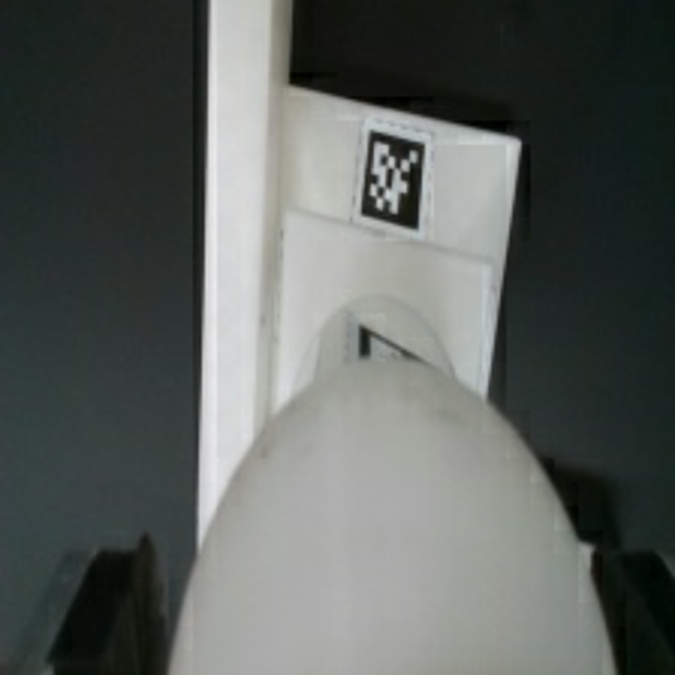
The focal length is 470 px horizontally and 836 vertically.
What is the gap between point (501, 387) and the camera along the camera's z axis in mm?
192

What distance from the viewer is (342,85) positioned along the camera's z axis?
18.0 centimetres

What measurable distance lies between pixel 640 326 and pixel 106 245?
21.5 centimetres

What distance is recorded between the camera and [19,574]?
0.238 meters

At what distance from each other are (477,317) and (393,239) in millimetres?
25

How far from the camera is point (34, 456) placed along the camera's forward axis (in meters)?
0.225

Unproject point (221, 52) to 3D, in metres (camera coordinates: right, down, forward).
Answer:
(-0.039, -0.051, 0.153)

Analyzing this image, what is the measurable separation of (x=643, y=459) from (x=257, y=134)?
0.165 metres

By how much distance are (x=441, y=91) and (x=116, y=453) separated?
16.8 cm

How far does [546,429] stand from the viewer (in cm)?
19.3

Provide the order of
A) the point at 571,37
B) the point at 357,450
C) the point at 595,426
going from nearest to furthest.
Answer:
the point at 357,450 → the point at 571,37 → the point at 595,426

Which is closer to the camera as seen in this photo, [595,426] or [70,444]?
[595,426]

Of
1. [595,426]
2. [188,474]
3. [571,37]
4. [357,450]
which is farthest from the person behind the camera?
[188,474]

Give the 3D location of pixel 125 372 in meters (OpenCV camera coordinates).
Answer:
(-0.096, 0.010, 0.212)

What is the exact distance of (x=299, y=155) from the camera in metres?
0.175

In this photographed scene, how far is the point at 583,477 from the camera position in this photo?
0.637ft

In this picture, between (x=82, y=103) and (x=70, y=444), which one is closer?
(x=82, y=103)

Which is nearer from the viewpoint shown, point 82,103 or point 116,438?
point 82,103

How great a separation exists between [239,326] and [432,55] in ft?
0.294

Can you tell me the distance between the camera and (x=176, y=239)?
0.653 feet

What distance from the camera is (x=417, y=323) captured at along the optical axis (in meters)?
0.116

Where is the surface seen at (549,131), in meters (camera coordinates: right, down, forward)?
(0.076, -0.041, 0.174)
